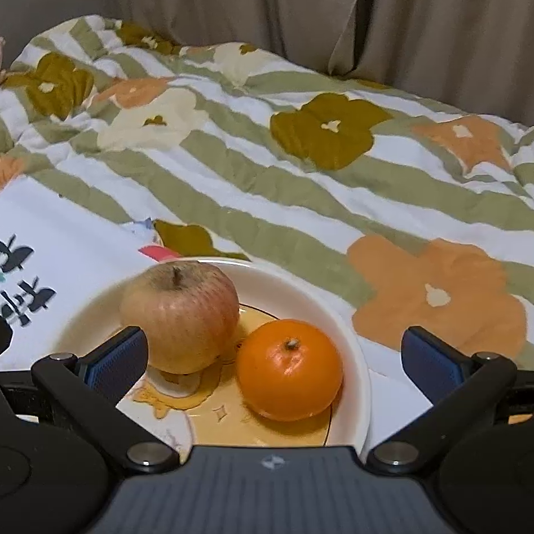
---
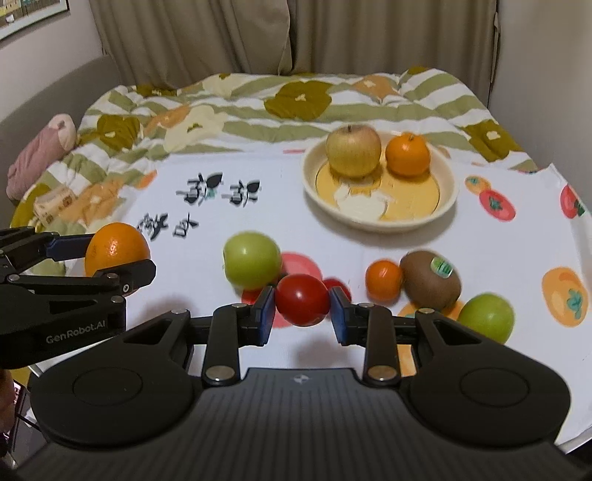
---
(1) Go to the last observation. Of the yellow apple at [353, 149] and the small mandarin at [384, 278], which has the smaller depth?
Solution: small mandarin
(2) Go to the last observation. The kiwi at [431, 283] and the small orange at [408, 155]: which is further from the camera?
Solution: small orange
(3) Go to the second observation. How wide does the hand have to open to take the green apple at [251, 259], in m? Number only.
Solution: 0.05
